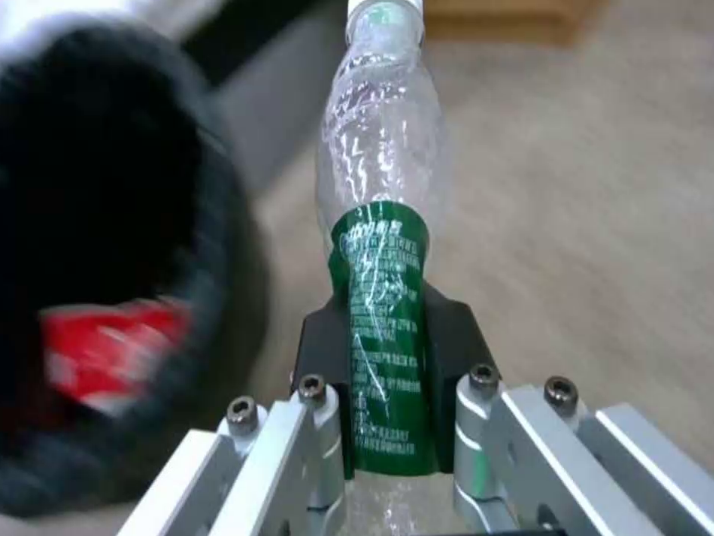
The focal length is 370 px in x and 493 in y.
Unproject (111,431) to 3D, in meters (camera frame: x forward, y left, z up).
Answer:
(0.233, 0.155, -0.077)

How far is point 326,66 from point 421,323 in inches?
37.05

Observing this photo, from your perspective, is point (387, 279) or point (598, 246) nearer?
point (387, 279)

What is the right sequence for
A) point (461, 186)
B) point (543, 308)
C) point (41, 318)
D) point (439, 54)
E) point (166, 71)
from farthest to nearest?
1. point (439, 54)
2. point (461, 186)
3. point (543, 308)
4. point (41, 318)
5. point (166, 71)

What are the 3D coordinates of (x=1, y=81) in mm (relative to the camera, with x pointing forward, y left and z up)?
(298, 288, 113)

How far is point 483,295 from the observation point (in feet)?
1.651

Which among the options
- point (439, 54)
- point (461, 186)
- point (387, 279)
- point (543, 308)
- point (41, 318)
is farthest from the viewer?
point (439, 54)

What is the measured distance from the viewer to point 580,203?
531mm

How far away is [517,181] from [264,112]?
54.1 cm

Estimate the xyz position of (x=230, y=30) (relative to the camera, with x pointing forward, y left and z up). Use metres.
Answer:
(0.739, 0.253, 0.357)

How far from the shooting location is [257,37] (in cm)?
78.7

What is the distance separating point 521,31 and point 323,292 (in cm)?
62.5

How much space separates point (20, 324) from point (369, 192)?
1.266 ft

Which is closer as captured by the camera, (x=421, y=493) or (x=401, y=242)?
(x=401, y=242)

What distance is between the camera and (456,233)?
578mm

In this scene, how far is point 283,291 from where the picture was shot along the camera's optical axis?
637mm

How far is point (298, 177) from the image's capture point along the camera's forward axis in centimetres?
81.1

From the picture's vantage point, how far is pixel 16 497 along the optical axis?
0.749 ft

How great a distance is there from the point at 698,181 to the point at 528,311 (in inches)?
10.47

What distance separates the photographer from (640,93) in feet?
1.999

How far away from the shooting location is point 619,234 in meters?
0.485

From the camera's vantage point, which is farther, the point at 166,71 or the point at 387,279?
the point at 166,71

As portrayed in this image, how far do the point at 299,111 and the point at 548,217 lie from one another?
0.606m
